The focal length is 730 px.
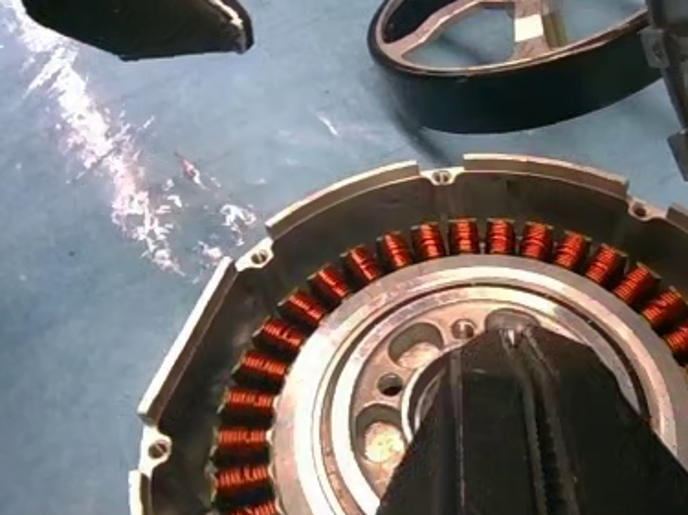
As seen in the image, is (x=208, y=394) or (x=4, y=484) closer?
(x=208, y=394)

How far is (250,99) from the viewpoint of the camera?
203mm

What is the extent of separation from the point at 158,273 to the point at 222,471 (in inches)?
2.83

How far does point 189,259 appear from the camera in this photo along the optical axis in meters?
0.170

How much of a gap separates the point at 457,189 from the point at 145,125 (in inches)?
4.16

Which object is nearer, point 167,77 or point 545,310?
point 545,310

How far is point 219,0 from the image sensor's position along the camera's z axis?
4.95 inches

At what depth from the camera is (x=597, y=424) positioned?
7.1cm

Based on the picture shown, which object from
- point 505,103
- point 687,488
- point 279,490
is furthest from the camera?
point 505,103

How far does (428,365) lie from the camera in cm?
10.9

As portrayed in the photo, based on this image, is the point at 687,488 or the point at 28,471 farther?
the point at 28,471

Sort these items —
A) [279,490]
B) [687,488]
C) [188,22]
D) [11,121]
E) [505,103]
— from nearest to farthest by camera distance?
[687,488] → [279,490] → [188,22] → [505,103] → [11,121]

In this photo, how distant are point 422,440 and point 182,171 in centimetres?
12.9

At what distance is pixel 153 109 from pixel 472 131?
9.2 centimetres

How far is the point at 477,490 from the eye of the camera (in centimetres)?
6.4

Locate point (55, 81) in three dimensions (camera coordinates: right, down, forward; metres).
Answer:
(-0.083, -0.051, 0.221)

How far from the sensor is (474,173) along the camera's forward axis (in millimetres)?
130

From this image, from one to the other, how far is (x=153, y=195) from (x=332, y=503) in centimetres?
10.8

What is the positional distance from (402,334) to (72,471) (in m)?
0.072

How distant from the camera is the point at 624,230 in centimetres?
12.1

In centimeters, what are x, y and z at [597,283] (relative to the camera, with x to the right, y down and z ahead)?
(4.2, 0.4, 11.7)

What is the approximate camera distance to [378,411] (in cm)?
10.8

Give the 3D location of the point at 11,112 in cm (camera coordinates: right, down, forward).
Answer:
(-9.2, -4.0, 21.5)
